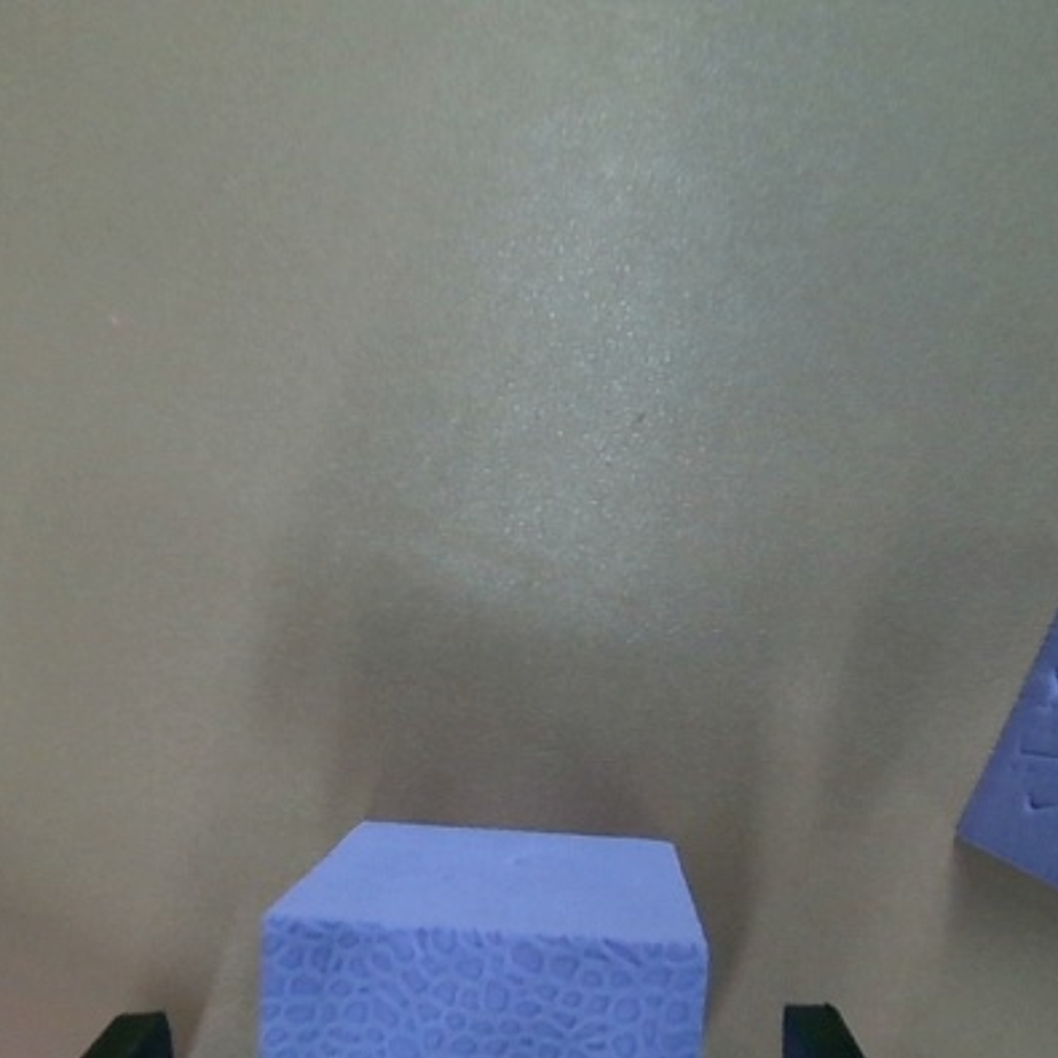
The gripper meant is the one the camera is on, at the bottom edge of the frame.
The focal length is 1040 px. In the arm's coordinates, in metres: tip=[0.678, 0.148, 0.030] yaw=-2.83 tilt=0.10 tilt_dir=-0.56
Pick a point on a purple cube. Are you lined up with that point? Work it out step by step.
Purple cube: pixel (483, 1045)
Where the gripper would land: (479, 1024)
Offset right in the picture ≈ 0.004 m
Offset up in the picture ≈ 0.007 m (measured in the arm's xy plane; from this camera angle, the point appears below the landing spot)
Picture right, in the arm's axes = (cos(yaw), sin(yaw)) = (cos(-2.83), sin(-2.83)) = (-0.952, -0.307)
Picture up, in the arm's axes = (-sin(yaw), cos(yaw)) = (0.307, -0.952)
Move = offset right * picture right + offset up * picture up = 0.004 * (-0.952, -0.307) + 0.007 * (0.307, -0.952) = (-0.002, -0.008) m
New position = tip + move = (0.678, 0.148) + (-0.002, -0.008) = (0.676, 0.140) m
Distance to move = sqrt((-0.002)^2 + (-0.008)^2) = 0.008 m
Lined up (within 0.02 m)? 0.008 < 0.02, so yes
